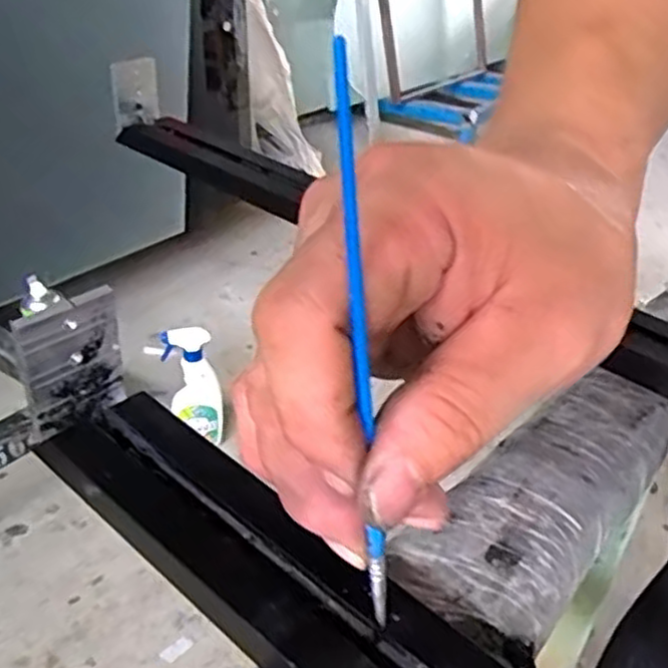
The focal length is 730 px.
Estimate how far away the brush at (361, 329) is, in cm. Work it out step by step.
Opposite edges: (335, 34), (380, 627)
Actual size parallel to the image plane ≈ 13.5 cm
Apparent size = √((380 - 335)² + (627 - 34)²) = 595 px
Distance from the camera = focal length × actual size / apparent size = 730 × 13.5 / 595 = 16.6 cm
